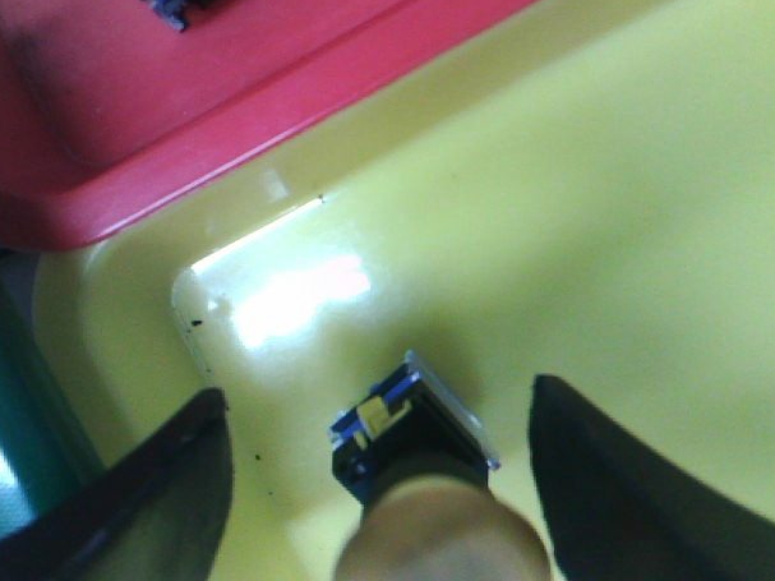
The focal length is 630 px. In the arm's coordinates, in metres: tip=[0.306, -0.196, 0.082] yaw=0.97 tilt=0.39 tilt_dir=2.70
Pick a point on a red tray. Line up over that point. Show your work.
Red tray: pixel (106, 114)
Where the gripper would land: (397, 400)
Offset right in the picture ≈ -0.084 m
Offset up in the picture ≈ 0.078 m
Picture right, in the arm's axes = (cos(yaw), sin(yaw)) = (cos(0.97), sin(0.97)) = (0.565, 0.825)
Picture up, in the arm's axes = (-sin(yaw), cos(yaw)) = (-0.825, 0.565)
Move = offset right × picture right + offset up × picture up = -0.084 × (0.565, 0.825) + 0.078 × (-0.825, 0.565) = (-0.112, -0.025) m
Target = tip + move = (0.306, -0.196) + (-0.112, -0.025) = (0.194, -0.221) m
Length of the move = √((-0.112)² + (-0.025)²) = 0.115 m
Already lined up (within 0.02 m)? 0.115 ≥ 0.02, so no
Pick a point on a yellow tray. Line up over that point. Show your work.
Yellow tray: pixel (558, 201)
Where the gripper would land: (397, 400)
Offset right in the picture ≈ 0.047 m
Offset up in the picture ≈ 0.049 m
Picture right, in the arm's axes = (cos(yaw), sin(yaw)) = (cos(0.97), sin(0.97)) = (0.565, 0.825)
Picture up, in the arm's axes = (-sin(yaw), cos(yaw)) = (-0.825, 0.565)
Move = offset right × picture right + offset up × picture up = 0.047 × (0.565, 0.825) + 0.049 × (-0.825, 0.565) = (-0.014, 0.066) m
Target = tip + move = (0.306, -0.196) + (-0.014, 0.066) = (0.292, -0.130) m
Length of the move = √((-0.014)² + 0.066²) = 0.067 m
Already lined up (within 0.02 m)? 0.067 ≥ 0.02, so no
